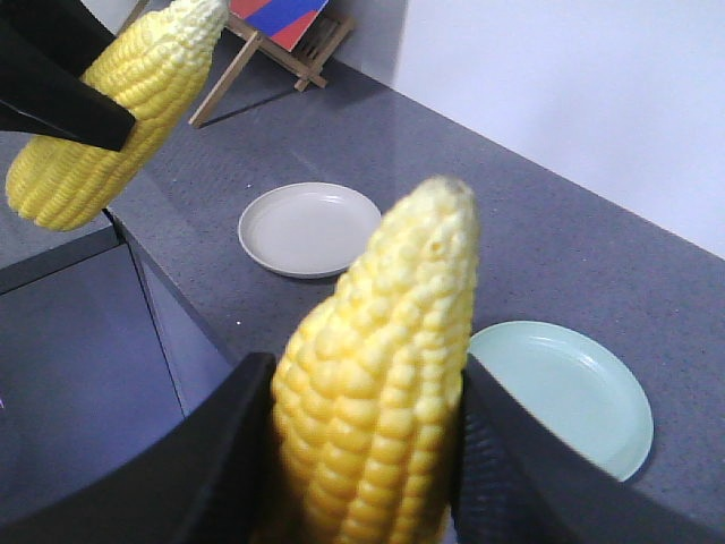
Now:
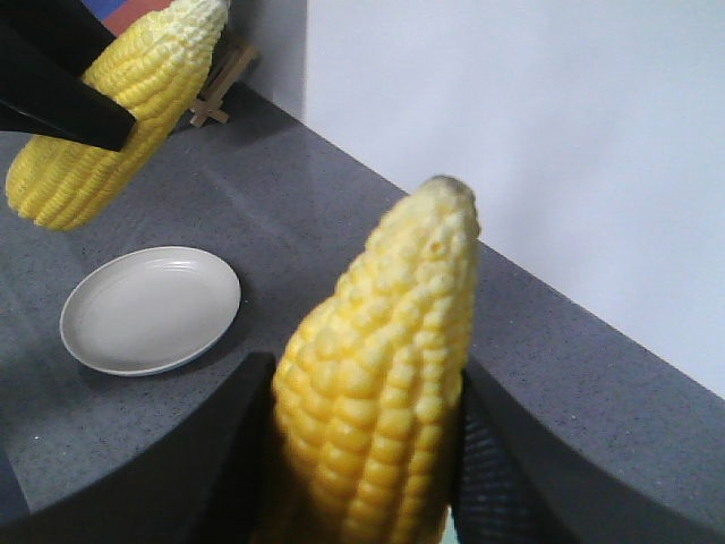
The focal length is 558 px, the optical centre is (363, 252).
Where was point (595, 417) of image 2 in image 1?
[693, 311]
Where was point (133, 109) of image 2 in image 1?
moved
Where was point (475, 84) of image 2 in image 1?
[578, 41]
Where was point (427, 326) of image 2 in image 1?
moved
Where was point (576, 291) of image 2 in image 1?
[663, 218]
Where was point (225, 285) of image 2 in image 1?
[368, 216]
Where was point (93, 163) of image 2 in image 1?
moved
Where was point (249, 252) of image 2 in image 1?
[373, 191]
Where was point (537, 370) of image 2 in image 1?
[639, 277]
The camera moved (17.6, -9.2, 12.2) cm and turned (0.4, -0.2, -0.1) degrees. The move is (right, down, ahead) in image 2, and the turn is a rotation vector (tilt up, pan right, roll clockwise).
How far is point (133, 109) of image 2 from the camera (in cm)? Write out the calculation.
Same point in image 1: it moved, so can't triangulate
Depth ≈ 26.5 cm
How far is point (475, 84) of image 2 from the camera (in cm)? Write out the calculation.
Same point in image 1: (578, 41)
Lens distortion: small
Without the rotation = (578, 41) rotated by (-0.4, 0.2, 0.1) degrees = (580, 46)
Disparity in x = 580 - 475 = 105 px
Pixels from centre = 580 - 363 = 217 px
Depth = (focal length * move right - pixels from centre * move ahead) / disparity = (558 * 17.6 - 217 * 12.2) / 105 = (9820.8 - 2647.4) / 105 = 7173.4 / 105 = 68.3 cm
